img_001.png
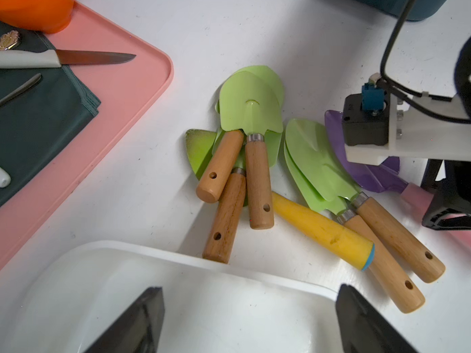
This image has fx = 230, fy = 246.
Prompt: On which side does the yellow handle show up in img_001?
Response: right

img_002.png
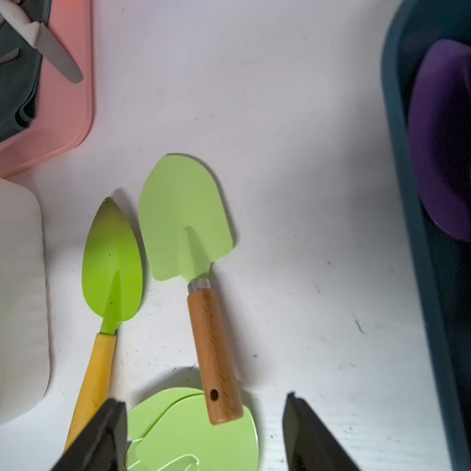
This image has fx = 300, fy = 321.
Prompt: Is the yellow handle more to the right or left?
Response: left

